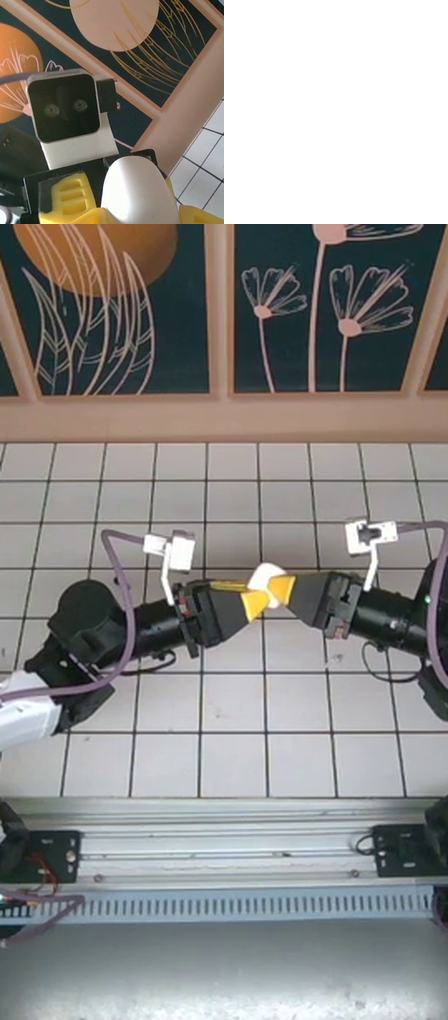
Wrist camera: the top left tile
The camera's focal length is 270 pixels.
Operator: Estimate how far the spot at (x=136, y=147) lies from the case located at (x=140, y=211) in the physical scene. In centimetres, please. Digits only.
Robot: 73.1
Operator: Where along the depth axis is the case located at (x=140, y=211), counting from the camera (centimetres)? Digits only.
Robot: 7.4
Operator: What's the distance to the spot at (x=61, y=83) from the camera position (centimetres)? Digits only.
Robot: 16.4
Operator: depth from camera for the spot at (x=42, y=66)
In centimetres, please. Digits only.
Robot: 73.6
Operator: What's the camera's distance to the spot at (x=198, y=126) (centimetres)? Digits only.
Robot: 78.5
